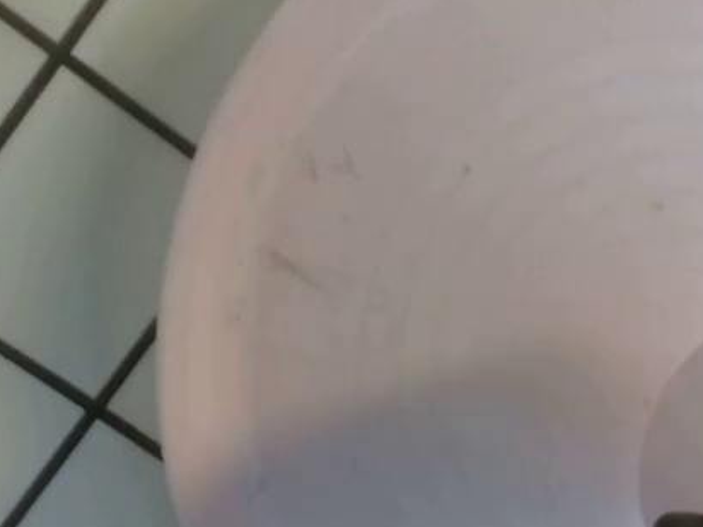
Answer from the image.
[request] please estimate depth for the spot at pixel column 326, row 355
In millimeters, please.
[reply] 184 millimeters
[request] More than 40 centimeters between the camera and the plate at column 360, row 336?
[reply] no
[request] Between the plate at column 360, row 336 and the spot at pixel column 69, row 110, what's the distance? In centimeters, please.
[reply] 6.4 centimeters
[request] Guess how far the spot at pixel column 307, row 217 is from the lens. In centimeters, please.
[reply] 18.2 centimeters
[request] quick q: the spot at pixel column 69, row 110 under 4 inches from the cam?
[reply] no
